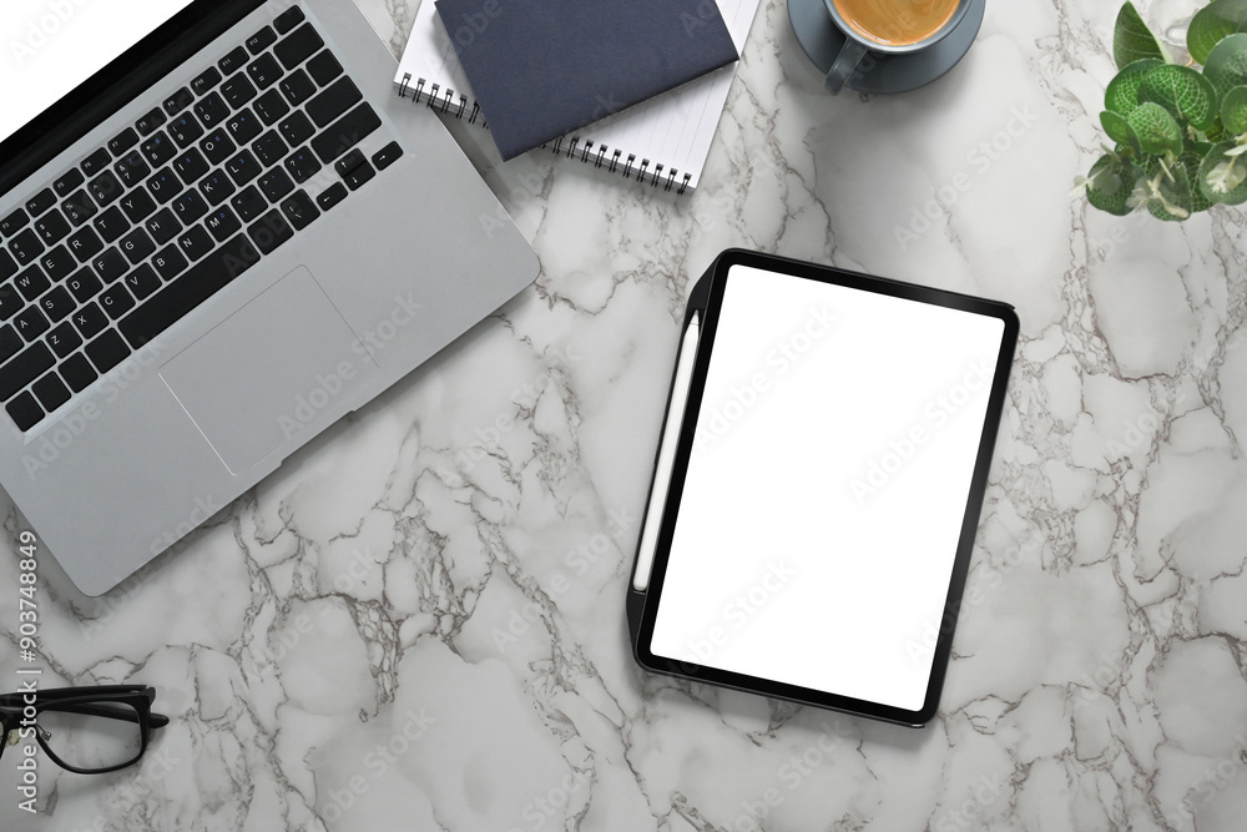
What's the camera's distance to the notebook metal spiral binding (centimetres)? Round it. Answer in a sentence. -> It's roughly 73cm from the lens.
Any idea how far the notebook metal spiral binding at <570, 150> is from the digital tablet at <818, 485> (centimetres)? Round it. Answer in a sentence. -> It's about 25cm.
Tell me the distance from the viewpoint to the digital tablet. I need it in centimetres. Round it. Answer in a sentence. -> I'd say 70cm.
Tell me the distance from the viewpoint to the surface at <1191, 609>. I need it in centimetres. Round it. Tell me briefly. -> 75cm, roughly.
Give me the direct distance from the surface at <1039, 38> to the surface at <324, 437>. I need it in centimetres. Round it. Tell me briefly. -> Looks like 50cm.
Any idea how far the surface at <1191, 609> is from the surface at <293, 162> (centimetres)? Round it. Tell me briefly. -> About 60cm apart.
